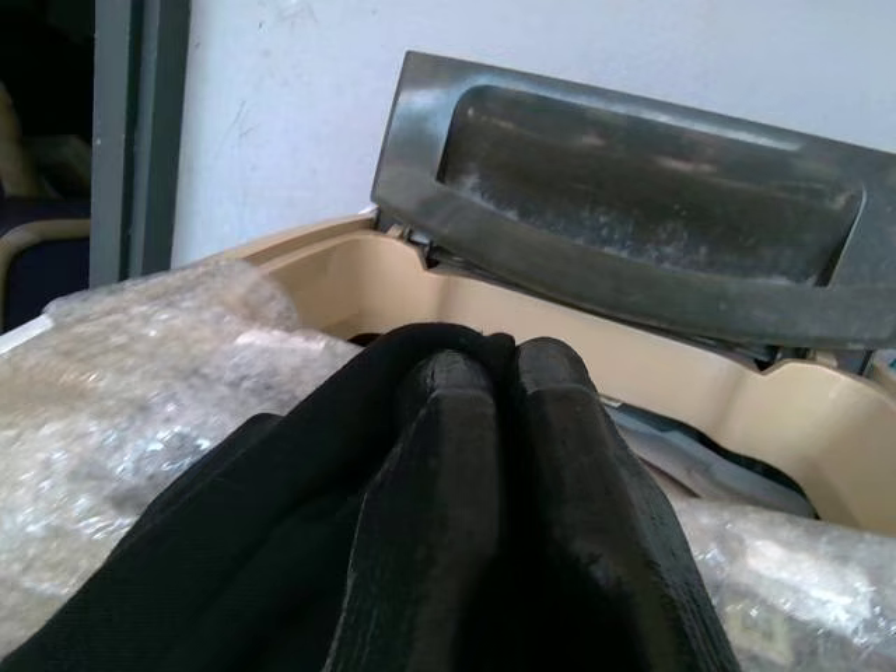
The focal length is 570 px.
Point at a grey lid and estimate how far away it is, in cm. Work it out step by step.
Location: (692, 223)
Edges: (622, 317), (670, 104)
Span in pixels = √((670 - 622)² + (317 - 104)²) = 218 px
Actual span ≈ 17.7 cm
Distance = focal length · actual span / span in pixels = 570 · 17.7 / 218 = 46.3 cm
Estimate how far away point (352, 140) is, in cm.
65.9
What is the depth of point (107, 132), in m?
0.679
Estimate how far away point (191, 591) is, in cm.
8.0
